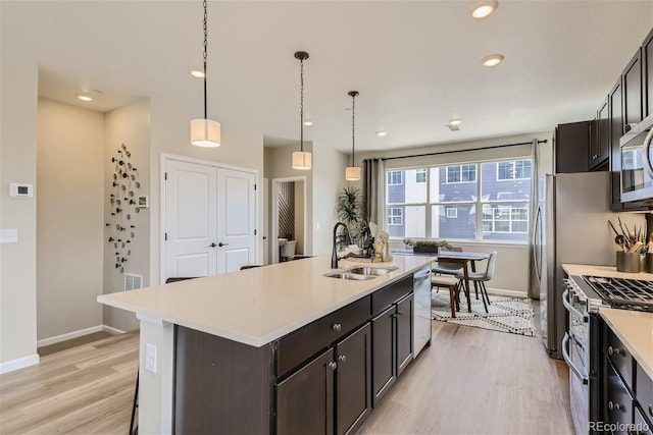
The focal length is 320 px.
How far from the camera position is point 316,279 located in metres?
2.19

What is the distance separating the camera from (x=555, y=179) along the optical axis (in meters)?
2.95

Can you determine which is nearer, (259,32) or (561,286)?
(259,32)

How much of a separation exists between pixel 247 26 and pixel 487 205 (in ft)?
16.5

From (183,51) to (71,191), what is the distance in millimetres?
2533

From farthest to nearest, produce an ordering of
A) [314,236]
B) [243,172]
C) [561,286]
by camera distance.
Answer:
[314,236] → [243,172] → [561,286]

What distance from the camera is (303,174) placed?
5941 millimetres

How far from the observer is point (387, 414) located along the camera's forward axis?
213cm

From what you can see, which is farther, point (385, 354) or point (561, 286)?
point (561, 286)

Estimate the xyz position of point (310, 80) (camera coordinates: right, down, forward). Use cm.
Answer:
(-16, -139, 327)

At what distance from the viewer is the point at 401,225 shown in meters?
6.63

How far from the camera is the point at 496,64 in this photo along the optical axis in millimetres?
2887

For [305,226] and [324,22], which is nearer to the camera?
[324,22]

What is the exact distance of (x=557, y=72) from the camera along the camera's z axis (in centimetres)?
306

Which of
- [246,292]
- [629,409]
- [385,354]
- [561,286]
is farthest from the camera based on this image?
[561,286]

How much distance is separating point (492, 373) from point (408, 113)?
10.3ft

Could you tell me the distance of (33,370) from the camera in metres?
2.76

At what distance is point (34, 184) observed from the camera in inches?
114

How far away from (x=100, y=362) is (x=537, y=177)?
20.5ft

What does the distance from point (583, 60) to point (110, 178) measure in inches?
207

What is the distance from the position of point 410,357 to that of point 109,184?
4.11 meters

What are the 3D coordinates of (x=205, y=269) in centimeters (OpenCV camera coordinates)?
(-165, 71, 438)

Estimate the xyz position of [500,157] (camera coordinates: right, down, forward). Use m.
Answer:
(3.03, -1.05, 5.59)
